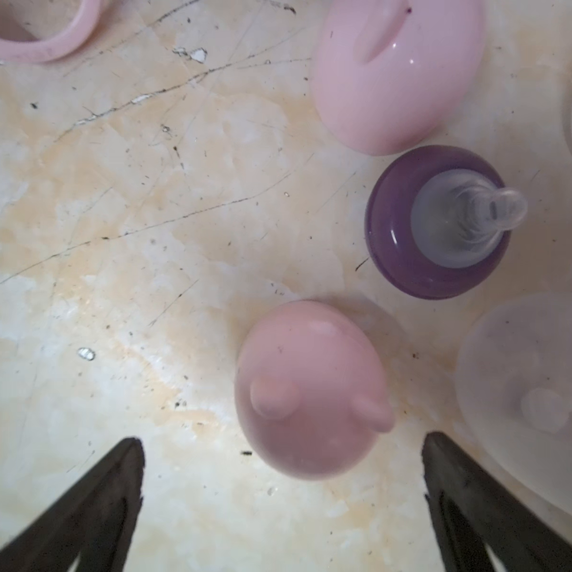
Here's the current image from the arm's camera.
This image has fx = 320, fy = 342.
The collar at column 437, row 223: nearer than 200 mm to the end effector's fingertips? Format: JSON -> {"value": true}
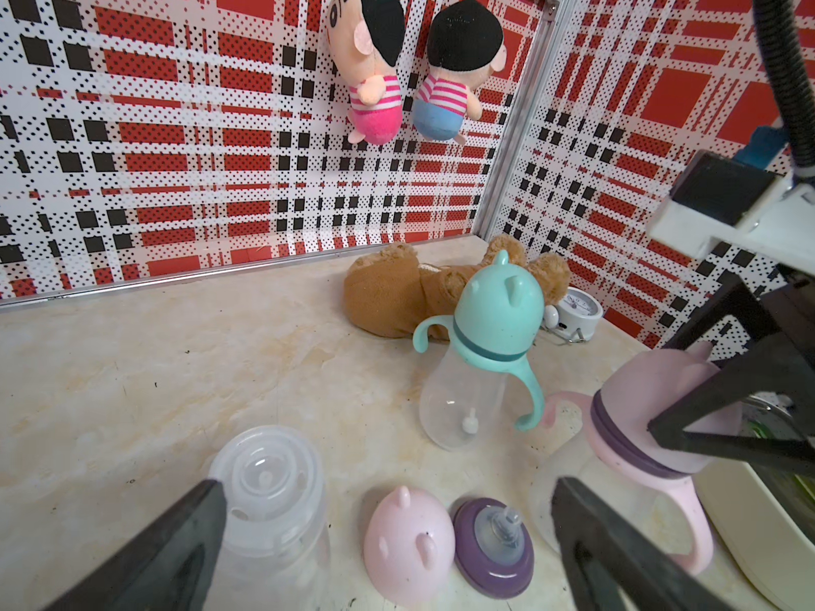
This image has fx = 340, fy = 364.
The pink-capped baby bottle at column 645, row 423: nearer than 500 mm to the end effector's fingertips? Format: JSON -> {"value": true}
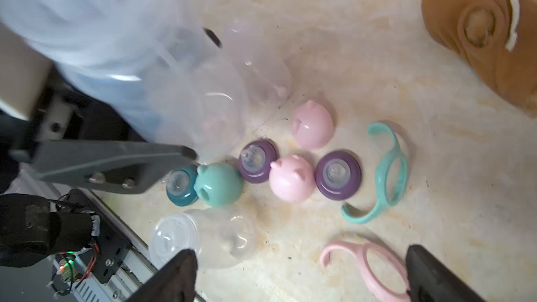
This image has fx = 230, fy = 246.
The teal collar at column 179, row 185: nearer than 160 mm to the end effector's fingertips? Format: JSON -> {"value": false}
